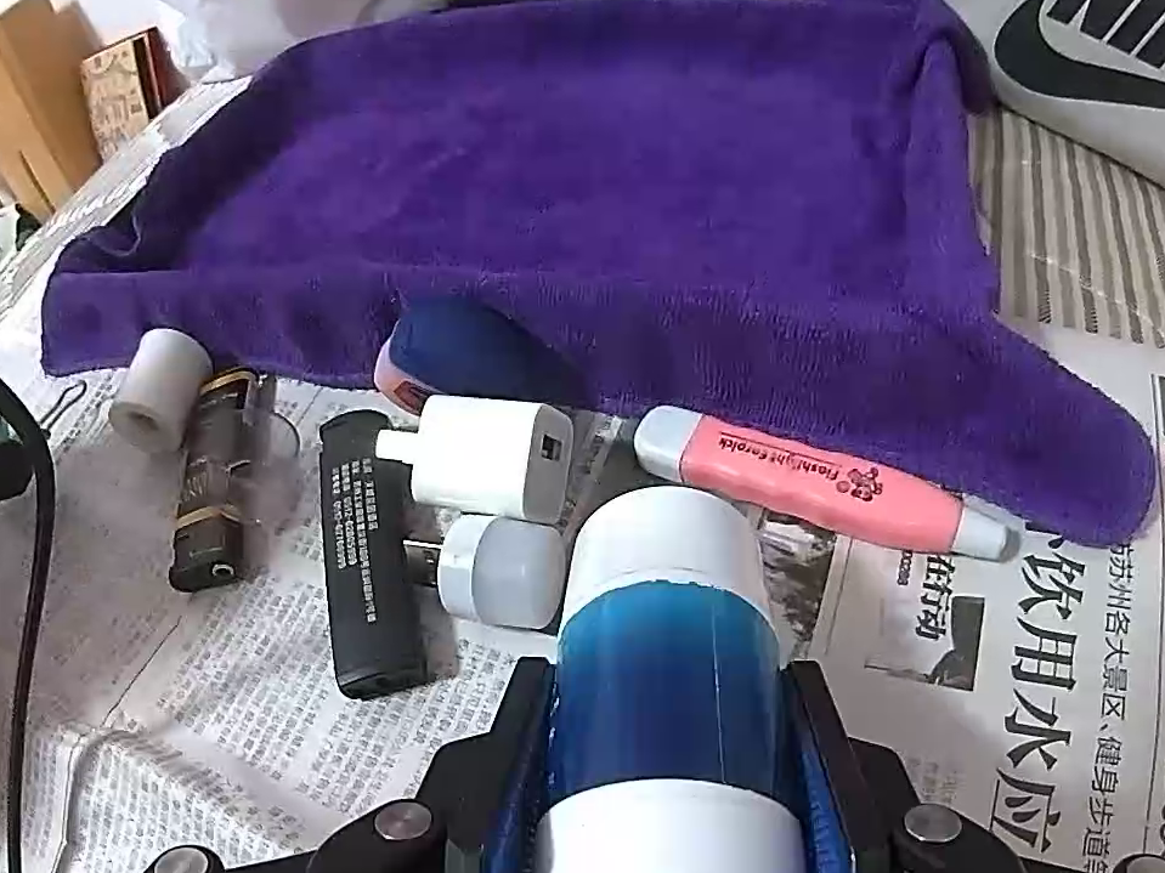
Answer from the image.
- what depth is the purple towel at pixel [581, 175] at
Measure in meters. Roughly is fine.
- 0.25 meters
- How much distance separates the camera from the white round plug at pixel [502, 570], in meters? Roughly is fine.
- 0.15 meters
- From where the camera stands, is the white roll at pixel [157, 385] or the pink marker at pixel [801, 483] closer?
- the pink marker
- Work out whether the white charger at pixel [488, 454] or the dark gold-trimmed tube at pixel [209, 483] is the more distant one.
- the dark gold-trimmed tube
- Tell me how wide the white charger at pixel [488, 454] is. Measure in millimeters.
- 25 millimeters
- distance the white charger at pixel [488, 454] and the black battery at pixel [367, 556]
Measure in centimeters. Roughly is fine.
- 4 centimeters
